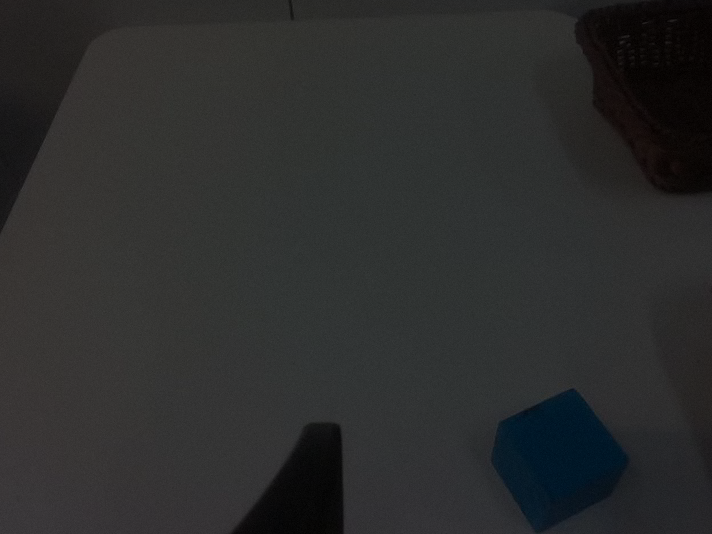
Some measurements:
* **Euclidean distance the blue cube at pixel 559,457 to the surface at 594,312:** 14.7 cm.
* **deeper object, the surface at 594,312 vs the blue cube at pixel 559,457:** The surface at 594,312.
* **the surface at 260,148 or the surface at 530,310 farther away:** The surface at 260,148.
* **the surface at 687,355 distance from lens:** 45.8 cm.
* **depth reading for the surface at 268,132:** 63.7 cm.
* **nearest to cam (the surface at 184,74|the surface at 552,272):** The surface at 552,272.
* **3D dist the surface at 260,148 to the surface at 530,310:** 28.1 cm.
